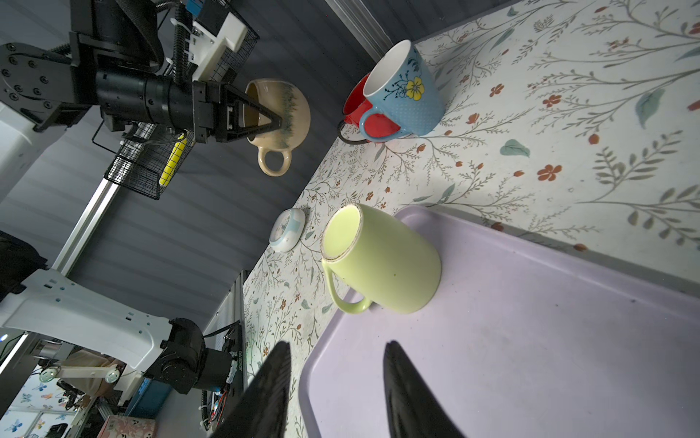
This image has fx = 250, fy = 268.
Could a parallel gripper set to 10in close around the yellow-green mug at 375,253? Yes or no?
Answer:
yes
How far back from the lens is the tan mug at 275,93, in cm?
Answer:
35.0cm
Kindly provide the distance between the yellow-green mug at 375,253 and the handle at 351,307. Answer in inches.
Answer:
4.2in
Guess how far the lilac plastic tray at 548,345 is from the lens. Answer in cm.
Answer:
16.2cm
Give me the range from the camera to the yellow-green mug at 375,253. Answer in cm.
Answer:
20.7cm
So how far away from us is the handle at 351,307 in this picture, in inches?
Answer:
11.2in
